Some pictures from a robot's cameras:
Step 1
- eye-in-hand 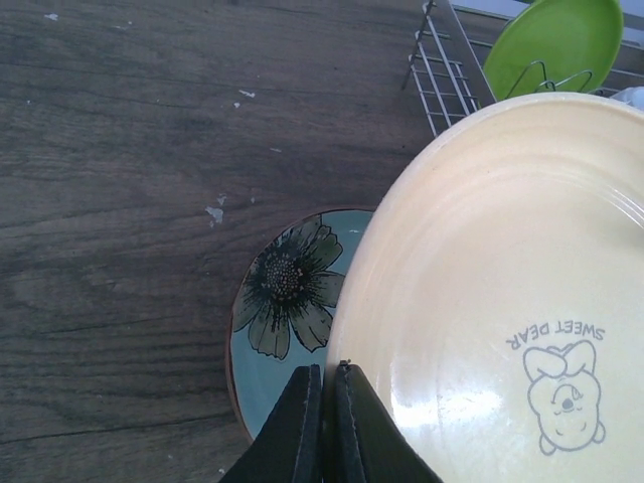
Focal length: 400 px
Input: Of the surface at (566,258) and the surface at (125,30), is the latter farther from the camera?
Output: yes
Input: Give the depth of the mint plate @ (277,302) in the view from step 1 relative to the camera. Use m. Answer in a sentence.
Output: It's about 0.255 meters away.
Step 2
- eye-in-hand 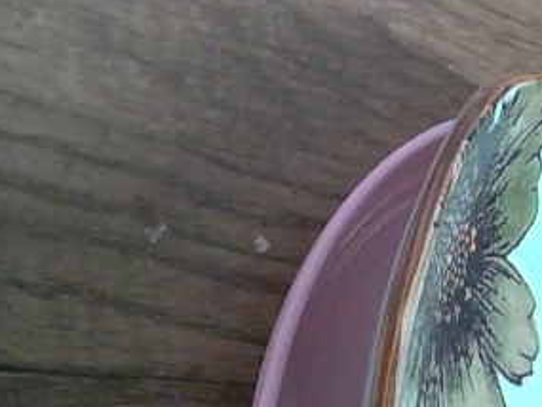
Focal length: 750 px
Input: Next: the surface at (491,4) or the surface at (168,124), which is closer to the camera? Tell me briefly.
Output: the surface at (168,124)
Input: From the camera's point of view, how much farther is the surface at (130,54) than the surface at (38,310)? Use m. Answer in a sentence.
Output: The gap is 0.025 meters.
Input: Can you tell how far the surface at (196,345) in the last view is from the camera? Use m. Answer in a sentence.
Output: That's 0.164 meters.
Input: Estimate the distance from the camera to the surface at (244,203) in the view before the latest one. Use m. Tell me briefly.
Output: 0.316 meters or so.
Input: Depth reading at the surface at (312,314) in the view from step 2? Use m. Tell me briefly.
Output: Estimated at 0.162 meters.
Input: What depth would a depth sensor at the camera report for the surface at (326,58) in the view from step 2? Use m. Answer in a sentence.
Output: I'd say 0.203 meters.
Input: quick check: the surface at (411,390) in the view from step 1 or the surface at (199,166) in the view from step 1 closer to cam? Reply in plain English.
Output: The surface at (411,390) in the view from step 1, by the look of it.
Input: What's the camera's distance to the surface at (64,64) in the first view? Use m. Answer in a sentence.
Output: Its depth is about 0.330 meters.
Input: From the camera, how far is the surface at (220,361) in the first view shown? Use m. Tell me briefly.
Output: 0.255 meters, roughly.
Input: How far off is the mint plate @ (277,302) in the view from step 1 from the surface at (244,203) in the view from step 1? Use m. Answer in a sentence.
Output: I'd say 0.099 meters.
